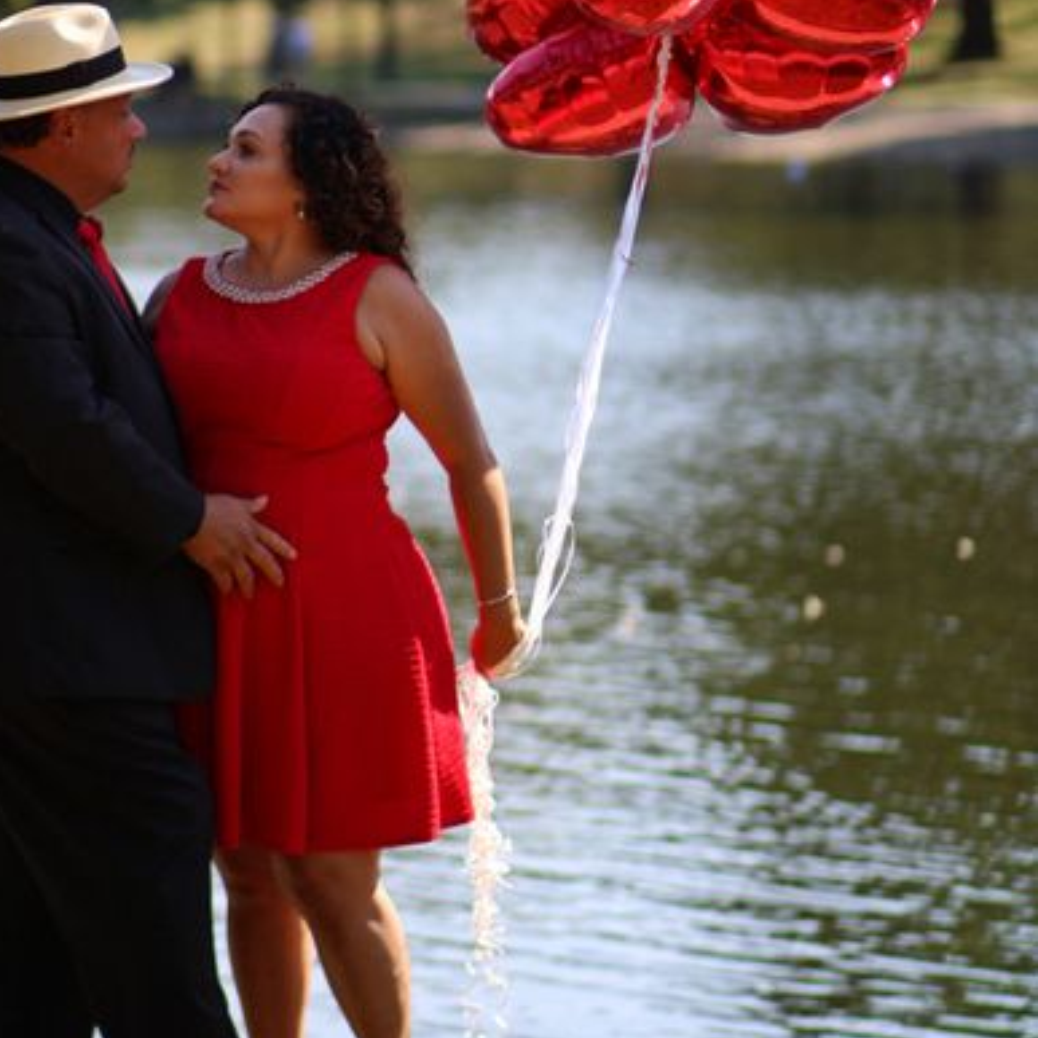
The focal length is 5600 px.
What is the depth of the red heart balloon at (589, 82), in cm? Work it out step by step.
Edge pixels: (489, 88), (694, 95)
Real span ~ 29.4 cm
Span in the image = sqrt((694 - 489)**2 + (95 - 88)**2) = 205 px
Depth = focal length * real span / span in the image = 5600 * 29.4 / 205 = 803.1 cm
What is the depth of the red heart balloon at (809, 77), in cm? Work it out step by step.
Edge pixels: (695, 38), (896, 83)
Real span ~ 29.6 cm
Span in the image = sqrt((896 - 695)**2 + (83 - 38)**2) = 206 px
Depth = focal length * real span / span in the image = 5600 * 29.6 / 206 = 804.7 cm
